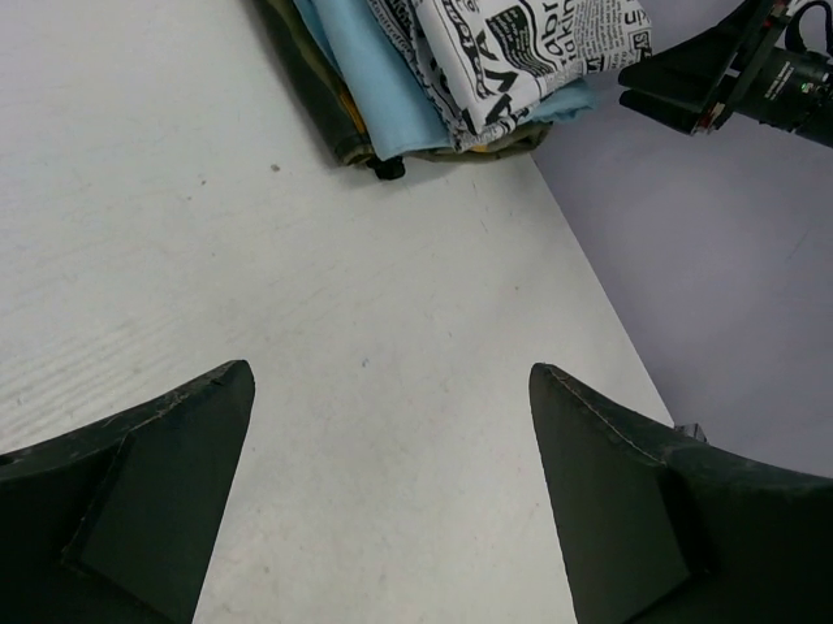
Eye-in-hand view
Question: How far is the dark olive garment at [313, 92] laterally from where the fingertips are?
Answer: Just about 6.2 centimeters to the left.

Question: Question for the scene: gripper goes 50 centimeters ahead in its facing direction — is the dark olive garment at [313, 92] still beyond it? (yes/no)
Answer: no

